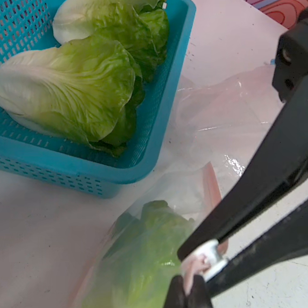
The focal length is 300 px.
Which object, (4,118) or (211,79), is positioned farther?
(211,79)

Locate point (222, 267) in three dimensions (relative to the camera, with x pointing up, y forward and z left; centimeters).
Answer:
(-3.7, 10.9, -2.5)

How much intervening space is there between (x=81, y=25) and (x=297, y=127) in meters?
0.405

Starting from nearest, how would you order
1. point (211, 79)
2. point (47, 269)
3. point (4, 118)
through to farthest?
point (47, 269)
point (4, 118)
point (211, 79)

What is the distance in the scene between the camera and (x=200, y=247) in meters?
0.113

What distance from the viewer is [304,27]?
0.108 meters

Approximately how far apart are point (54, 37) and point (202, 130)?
0.290 meters

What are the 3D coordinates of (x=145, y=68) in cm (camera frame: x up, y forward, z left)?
(12.1, 44.6, 1.1)

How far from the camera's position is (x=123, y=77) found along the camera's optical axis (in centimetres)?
34.0

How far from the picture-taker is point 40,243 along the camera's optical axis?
0.335 m

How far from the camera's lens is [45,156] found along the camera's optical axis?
273mm

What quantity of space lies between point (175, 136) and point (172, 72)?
10.5cm

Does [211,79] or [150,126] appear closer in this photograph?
[150,126]

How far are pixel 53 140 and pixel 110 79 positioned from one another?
12.2 centimetres

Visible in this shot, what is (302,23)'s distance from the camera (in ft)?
0.359

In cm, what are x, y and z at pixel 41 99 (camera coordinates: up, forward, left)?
(5.9, 35.2, 12.5)

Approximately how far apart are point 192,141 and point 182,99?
0.080 metres

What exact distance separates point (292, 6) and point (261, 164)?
784 mm

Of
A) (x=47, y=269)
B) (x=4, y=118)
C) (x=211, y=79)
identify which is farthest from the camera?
(x=211, y=79)

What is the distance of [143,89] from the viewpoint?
41.6cm

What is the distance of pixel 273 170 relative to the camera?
0.105m

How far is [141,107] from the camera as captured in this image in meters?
0.428
